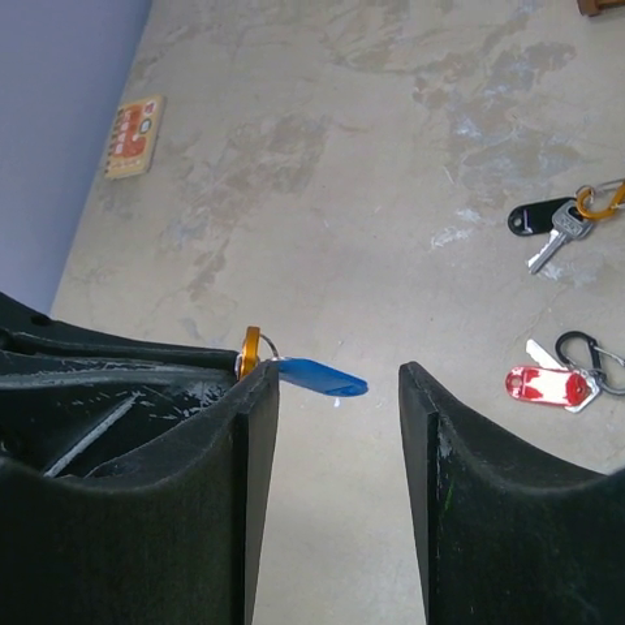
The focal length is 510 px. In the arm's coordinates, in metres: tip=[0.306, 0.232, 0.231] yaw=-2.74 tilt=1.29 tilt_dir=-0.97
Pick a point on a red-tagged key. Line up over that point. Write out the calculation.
Red-tagged key: at (555, 387)
Where the gripper would land: (531, 437)
Gap right in the image ≈ 0.019 m
Gap up in the image ≈ 0.029 m
Image right, in the arm's axes = (cos(yaw), sin(yaw)) = (cos(-2.74), sin(-2.74)) = (-0.920, -0.391)
Image up, in the arm's axes = (-sin(yaw), cos(yaw)) = (0.391, -0.920)
Move = gap right * image right + gap up * image up = 0.019 * (-0.920, -0.391) + 0.029 * (0.391, -0.920) = (-0.006, -0.034) m
New position = tip + move = (0.306, 0.232) + (-0.006, -0.034) = (0.300, 0.198) m
Distance to move = sqrt((-0.006)^2 + (-0.034)^2) = 0.035 m
Lined up to begin with (within 0.02 m)? 0.035 >= 0.02, so no
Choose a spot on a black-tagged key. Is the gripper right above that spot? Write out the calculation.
Black-tagged key: at (529, 220)
Where the gripper would land: (531, 437)
Gap right in the image ≈ 0.018 m
Gap up in the image ≈ 0.143 m
Image right, in the arm's axes = (cos(yaw), sin(yaw)) = (cos(-2.74), sin(-2.74)) = (-0.920, -0.391)
Image up, in the arm's axes = (-sin(yaw), cos(yaw)) = (0.391, -0.920)
Move = gap right * image right + gap up * image up = 0.018 * (-0.920, -0.391) + 0.143 * (0.391, -0.920) = (0.039, -0.139) m
New position = tip + move = (0.306, 0.232) + (0.039, -0.139) = (0.345, 0.093) m
Distance to move = sqrt(0.039^2 + (-0.139)^2) = 0.144 m
Lined up (within 0.02 m)? 0.144 >= 0.02, so no
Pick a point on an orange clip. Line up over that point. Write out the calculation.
Orange clip: at (624, 185)
Where the gripper would land: (531, 437)
Gap right in the image ≈ 0.078 m
Gap up in the image ≈ 0.148 m
Image right, in the arm's axes = (cos(yaw), sin(yaw)) = (cos(-2.74), sin(-2.74)) = (-0.920, -0.391)
Image up, in the arm's axes = (-sin(yaw), cos(yaw)) = (0.391, -0.920)
Move = gap right * image right + gap up * image up = 0.078 * (-0.920, -0.391) + 0.148 * (0.391, -0.920) = (-0.014, -0.167) m
New position = tip + move = (0.306, 0.232) + (-0.014, -0.167) = (0.292, 0.065) m
Distance to move = sqrt((-0.014)^2 + (-0.167)^2) = 0.168 m
Lined up to begin with (within 0.02 m)? 0.168 >= 0.02, so no
